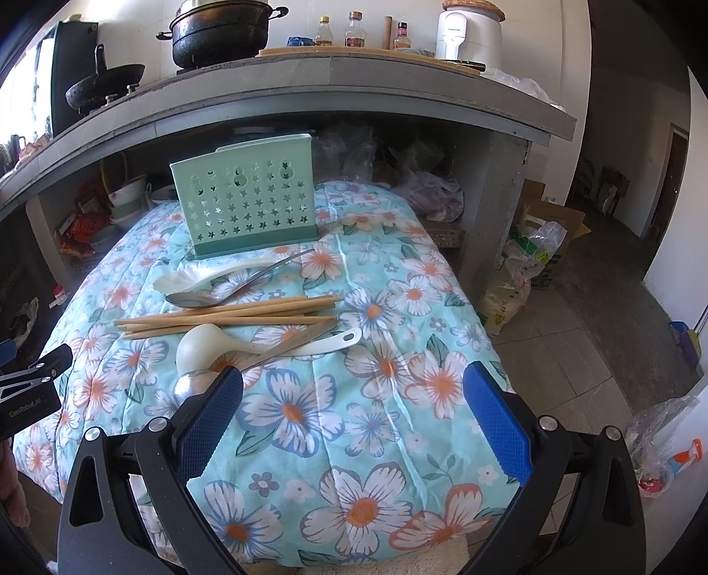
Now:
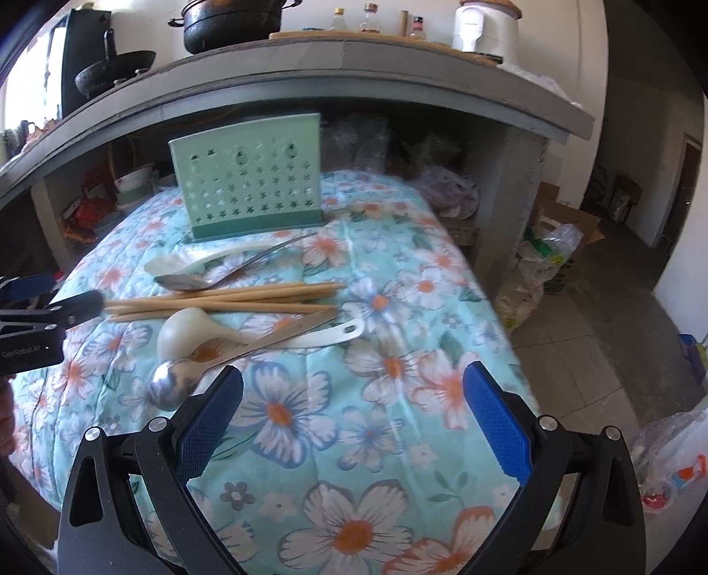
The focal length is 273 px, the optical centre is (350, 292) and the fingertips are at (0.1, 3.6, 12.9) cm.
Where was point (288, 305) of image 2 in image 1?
[292, 317]
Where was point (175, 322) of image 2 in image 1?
[192, 338]
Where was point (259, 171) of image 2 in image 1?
[257, 192]
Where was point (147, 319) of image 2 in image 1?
[162, 335]
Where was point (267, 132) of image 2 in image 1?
[263, 154]
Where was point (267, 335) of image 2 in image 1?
[276, 346]
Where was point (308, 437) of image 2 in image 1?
[319, 431]
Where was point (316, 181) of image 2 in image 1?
[311, 199]
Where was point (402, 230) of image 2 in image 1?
[391, 240]
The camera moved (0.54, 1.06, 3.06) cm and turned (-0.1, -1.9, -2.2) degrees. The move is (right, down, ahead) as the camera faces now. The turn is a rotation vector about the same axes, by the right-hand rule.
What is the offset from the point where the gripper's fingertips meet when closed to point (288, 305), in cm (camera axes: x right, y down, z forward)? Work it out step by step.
In image 1: (292, 317)
Lens distortion: small
Corrected for the turn = (292, 317) rotated by (0.1, 1.9, 2.2) degrees = (301, 314)
Disparity in x = 301 - 288 = 13 px
Pixels from centre = 301 - 350 = -49 px
Depth = (focal length * move right - pixels from centre * move ahead) / disparity = (273 * 0.54 - (-49) * 3.06) / 13 = (147.42 - (-149.94)) / 13 = 297.36 / 13 = 22.9 cm
Right of the camera = (x - centre x) * depth / focal length = (288 - 350) * 22.9 / 273 = -5.2 cm
Down from the camera = (y - centre y) * depth / focal length = (305 - 292) * 22.9 / 273 = 1.1 cm
From the fingertips = (right, down, depth) - fingertips = (-5.2, 1.1, 22.9) - (0.1, 3.6, 12.9) = (-5.3, -2.5, 10.0) cm
If I closed now, would that point be between the fingertips? no
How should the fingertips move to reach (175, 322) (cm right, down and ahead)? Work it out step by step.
In image 1: (192, 338)
Lens distortion: too large to triangulate
Depth ~ 17.9 cm
Right of the camera ~ -13.5 cm
Down from the camera ~ 2.4 cm
From the fingertips = (right, down, depth) - fingertips = (-13.5, 2.4, 17.9) - (0.1, 3.6, 12.9) = (-13.6, -1.2, 5.0) cm
If I closed now, would that point be between the fingertips? no
